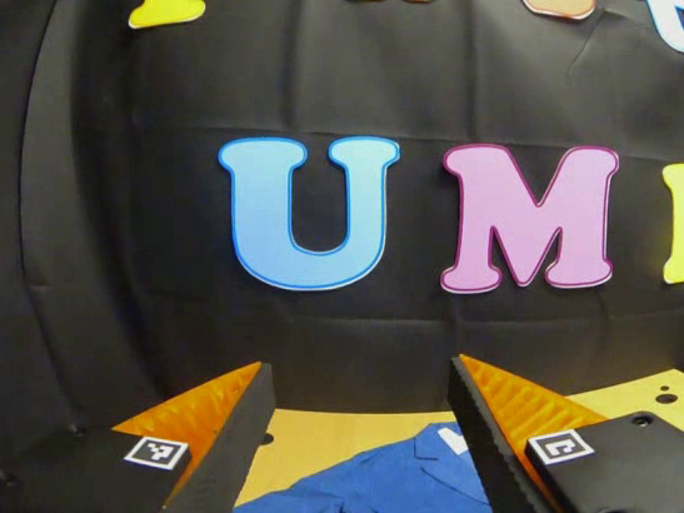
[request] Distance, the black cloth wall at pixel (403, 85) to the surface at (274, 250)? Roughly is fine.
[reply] 0.42 metres or so.
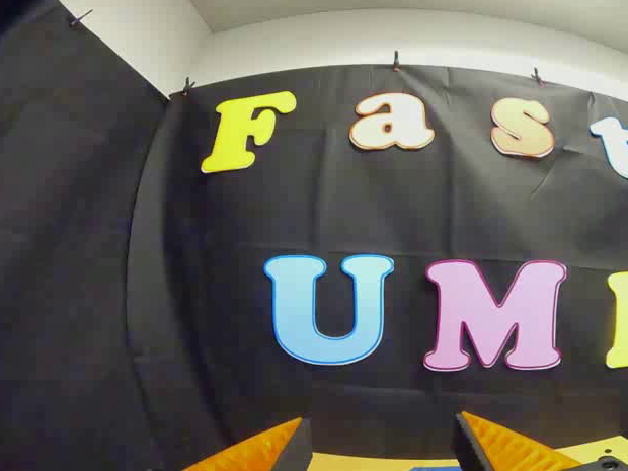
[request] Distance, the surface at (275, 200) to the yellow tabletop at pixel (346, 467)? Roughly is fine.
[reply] 0.83 metres or so.
